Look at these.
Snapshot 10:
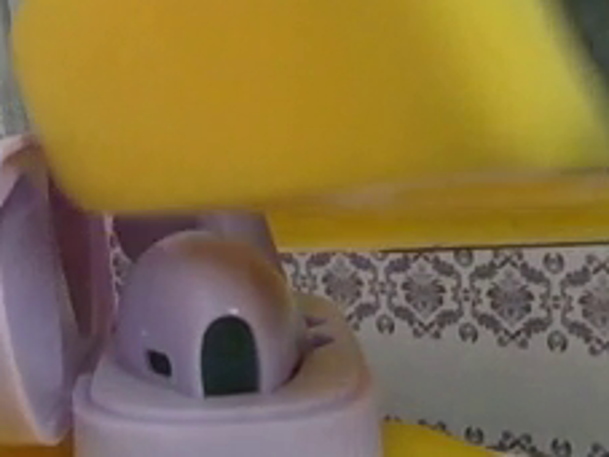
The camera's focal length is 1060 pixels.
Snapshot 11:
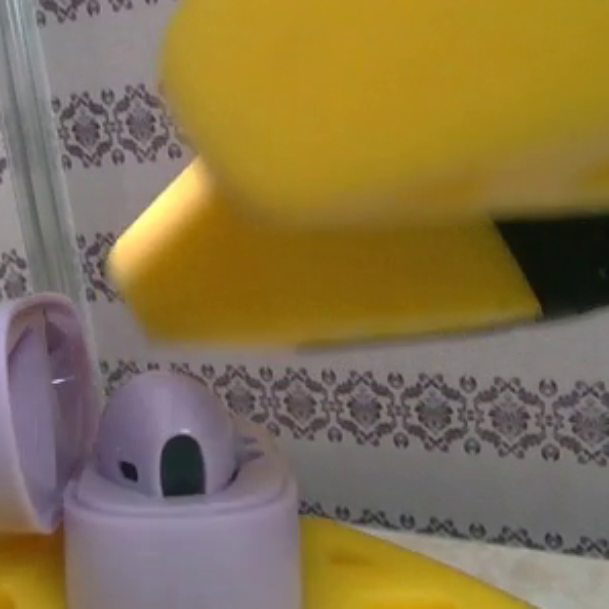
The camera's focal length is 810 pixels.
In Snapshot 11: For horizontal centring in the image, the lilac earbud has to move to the right.
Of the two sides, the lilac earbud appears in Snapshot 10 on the left.
